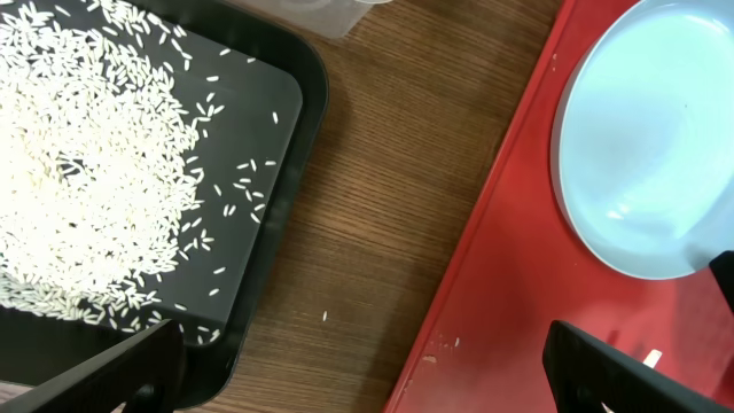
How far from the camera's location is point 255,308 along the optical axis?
20.9 centimetres

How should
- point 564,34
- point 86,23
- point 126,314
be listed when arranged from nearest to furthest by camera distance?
point 86,23, point 126,314, point 564,34

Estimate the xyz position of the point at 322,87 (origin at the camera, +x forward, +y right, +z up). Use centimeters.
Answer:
(18.1, -2.2, 5.9)

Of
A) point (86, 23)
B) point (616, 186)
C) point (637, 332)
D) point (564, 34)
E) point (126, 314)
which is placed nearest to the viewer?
point (86, 23)

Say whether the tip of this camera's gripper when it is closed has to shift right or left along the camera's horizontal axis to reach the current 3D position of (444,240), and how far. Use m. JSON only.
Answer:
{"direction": "right", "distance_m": 0.049}

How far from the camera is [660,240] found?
10.38 inches

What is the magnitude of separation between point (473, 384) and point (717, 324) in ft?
0.696

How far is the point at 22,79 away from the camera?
17.3 cm

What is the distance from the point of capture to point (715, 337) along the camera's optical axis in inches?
11.74

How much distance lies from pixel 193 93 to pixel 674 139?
304mm

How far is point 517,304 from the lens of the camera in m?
0.253

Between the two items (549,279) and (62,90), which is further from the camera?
(549,279)

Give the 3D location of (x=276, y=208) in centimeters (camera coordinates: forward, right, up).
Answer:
(20.7, -5.1, 0.0)

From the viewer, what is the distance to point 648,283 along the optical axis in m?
0.273

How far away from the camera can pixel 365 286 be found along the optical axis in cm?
23.0

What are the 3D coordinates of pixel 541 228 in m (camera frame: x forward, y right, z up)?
(0.245, 0.115, -0.014)

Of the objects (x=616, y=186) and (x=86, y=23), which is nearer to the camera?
(x=86, y=23)

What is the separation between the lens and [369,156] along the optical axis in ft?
0.707

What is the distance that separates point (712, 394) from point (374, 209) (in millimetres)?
336

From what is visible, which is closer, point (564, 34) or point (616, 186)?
point (564, 34)

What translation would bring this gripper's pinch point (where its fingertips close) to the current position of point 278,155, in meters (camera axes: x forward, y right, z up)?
(0.108, -0.048, 0.062)

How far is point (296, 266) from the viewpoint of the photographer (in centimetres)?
21.9

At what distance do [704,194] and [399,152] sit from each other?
22.7 centimetres

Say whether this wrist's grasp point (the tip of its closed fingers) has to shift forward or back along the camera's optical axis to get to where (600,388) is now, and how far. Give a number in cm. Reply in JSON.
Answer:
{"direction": "back", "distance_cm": 2.2}

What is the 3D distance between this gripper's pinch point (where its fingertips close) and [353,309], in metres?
0.140

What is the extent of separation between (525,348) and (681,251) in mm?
132

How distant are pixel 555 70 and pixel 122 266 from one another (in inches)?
10.74
